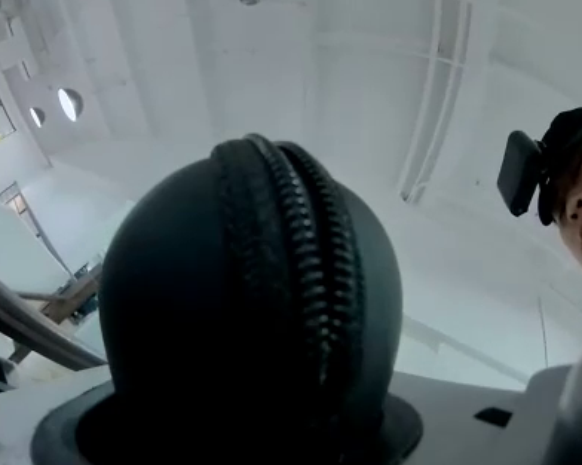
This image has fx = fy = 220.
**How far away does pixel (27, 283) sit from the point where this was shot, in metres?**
~0.918 m.

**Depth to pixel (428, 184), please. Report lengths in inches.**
~80.4 in.

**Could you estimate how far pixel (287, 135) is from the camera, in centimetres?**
~260.0 cm.

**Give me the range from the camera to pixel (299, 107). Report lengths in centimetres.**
~231.5 cm.

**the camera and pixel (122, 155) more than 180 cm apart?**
Yes.

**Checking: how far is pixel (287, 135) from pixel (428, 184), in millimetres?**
~1572 mm.

